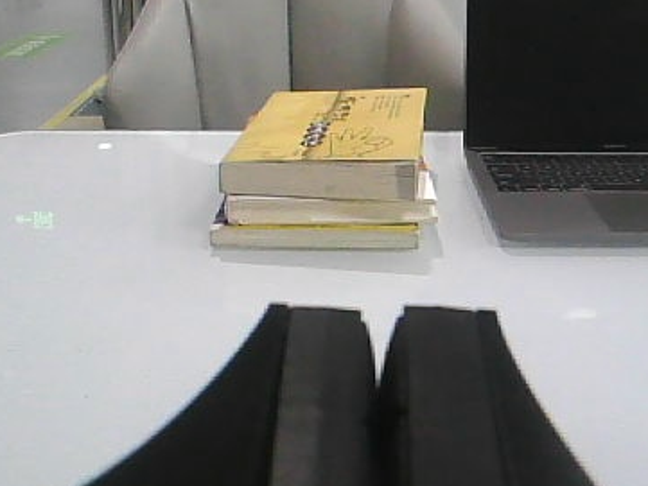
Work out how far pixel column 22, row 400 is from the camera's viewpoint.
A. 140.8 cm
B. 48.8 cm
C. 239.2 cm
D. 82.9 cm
B.
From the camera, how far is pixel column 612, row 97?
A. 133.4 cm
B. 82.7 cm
B.
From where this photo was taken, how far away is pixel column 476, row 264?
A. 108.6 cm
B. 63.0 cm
B.
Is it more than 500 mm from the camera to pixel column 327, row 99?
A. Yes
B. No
A.
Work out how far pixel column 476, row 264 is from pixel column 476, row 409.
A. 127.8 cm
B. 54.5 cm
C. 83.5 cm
B.
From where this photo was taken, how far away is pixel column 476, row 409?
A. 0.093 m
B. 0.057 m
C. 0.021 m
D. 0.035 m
A.
